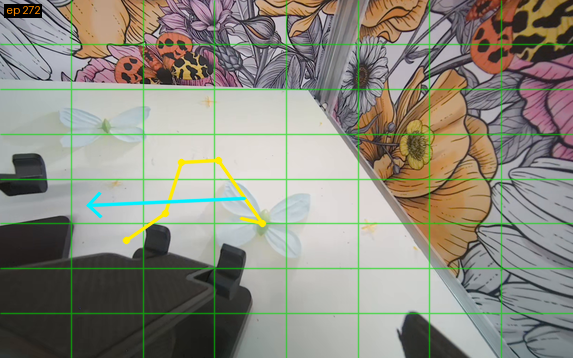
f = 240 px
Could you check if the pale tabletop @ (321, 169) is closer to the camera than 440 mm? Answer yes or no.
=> yes
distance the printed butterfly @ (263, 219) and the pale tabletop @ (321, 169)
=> roughly 117 mm
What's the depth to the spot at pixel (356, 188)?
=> 324 mm from the camera.
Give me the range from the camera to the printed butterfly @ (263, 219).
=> Close to 257 mm.
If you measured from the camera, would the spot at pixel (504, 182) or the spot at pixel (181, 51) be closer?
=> The spot at pixel (504, 182) is nearer.
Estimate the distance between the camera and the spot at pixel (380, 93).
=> Maybe 397 mm.
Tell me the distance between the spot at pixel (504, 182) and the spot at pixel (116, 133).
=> Around 450 mm, point to point.
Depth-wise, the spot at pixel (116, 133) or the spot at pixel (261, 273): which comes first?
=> The spot at pixel (261, 273) is the nearer one.
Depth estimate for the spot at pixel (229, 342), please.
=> Estimated at 170 mm.
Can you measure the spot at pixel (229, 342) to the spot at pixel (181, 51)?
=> 412 mm
